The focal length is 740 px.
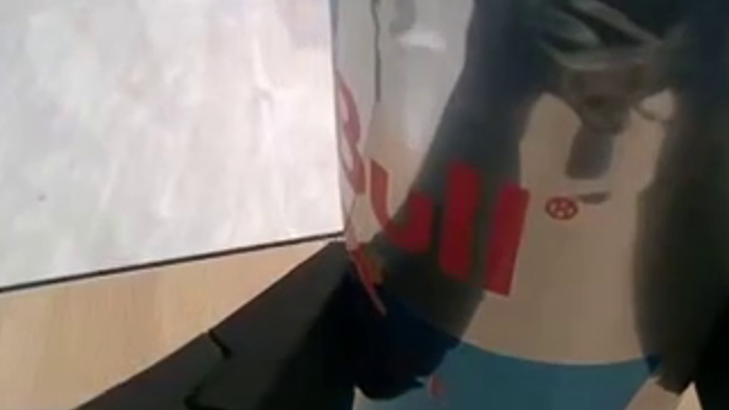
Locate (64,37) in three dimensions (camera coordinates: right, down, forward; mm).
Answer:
(-128, -73, 329)

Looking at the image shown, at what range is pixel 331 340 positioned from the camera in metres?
0.086

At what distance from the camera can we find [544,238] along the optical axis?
0.226 ft

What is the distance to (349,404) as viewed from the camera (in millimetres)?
98

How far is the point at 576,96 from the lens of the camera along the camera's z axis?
0.060m

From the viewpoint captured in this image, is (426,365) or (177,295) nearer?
(426,365)

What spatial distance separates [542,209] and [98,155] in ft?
0.770

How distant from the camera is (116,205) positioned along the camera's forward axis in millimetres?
255

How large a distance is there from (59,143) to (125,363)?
0.485 ft

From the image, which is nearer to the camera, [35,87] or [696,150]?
[696,150]

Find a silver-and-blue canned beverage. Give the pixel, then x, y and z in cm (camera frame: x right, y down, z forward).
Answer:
(492, 193), at (1.2, -0.1, 6.8)

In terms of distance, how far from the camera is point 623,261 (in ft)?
0.228

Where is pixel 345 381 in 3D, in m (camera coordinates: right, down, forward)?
(-0.002, 0.022, 0.095)

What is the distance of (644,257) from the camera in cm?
6.9

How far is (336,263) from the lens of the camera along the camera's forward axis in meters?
0.096

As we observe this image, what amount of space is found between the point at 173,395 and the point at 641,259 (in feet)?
0.146

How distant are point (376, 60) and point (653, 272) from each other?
3.5 cm

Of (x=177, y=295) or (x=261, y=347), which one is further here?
(x=177, y=295)
